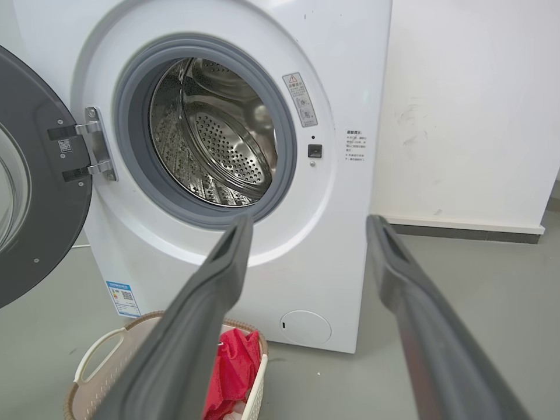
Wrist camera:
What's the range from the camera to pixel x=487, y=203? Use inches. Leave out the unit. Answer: 38.6
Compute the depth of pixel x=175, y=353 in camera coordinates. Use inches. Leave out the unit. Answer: 2.6
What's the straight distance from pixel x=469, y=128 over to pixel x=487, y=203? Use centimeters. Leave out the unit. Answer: 29.3
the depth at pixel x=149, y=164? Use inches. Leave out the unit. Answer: 23.7
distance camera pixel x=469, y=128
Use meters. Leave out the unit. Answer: 0.893
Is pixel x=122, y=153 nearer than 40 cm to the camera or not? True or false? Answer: False
